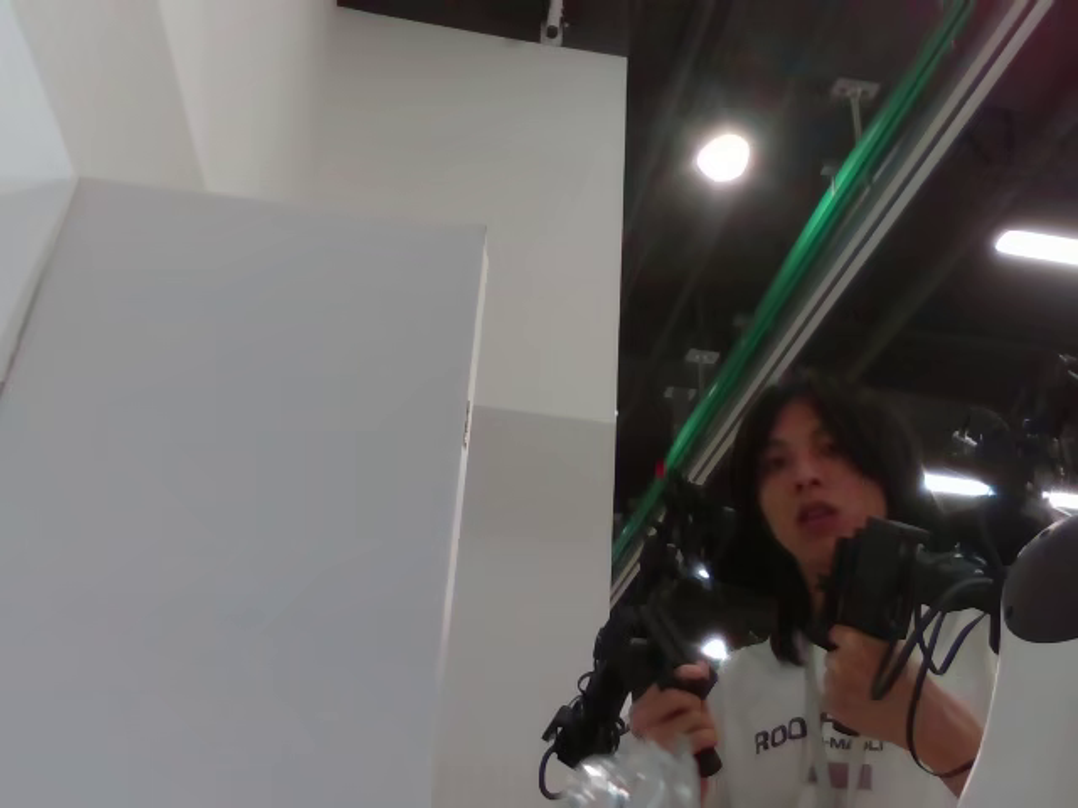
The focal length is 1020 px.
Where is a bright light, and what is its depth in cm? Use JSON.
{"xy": [725, 159], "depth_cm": 373.0}
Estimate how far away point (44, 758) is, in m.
0.727
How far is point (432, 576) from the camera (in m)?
0.820
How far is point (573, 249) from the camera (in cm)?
231.9
